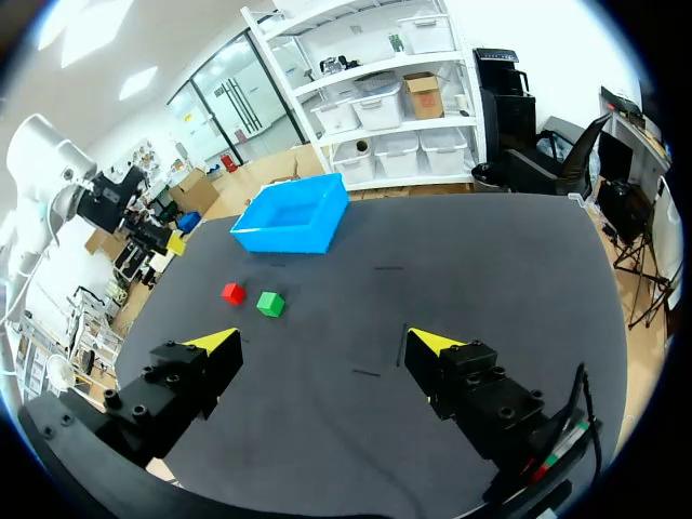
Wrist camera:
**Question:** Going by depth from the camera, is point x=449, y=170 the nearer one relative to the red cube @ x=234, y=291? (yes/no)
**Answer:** No.

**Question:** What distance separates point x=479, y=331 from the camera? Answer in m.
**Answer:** 0.221 meters.

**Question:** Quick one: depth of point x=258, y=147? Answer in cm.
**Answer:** 365.5 centimeters.

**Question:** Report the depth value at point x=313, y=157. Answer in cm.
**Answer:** 269.5 centimeters.

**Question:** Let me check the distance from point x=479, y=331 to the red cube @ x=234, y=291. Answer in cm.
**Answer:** 40.8 centimeters.

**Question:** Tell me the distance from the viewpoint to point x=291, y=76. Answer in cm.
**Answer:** 249.0 centimeters.

